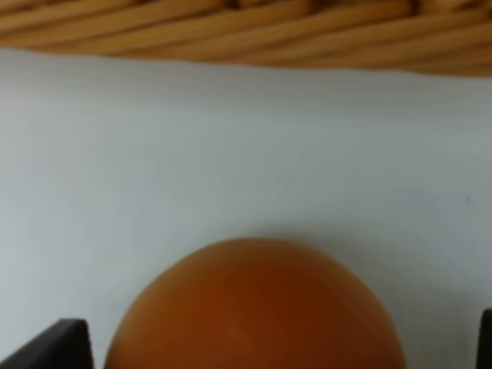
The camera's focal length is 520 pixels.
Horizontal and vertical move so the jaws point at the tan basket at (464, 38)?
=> Move 2.7 cm right and 6.7 cm up to align with the tan basket.
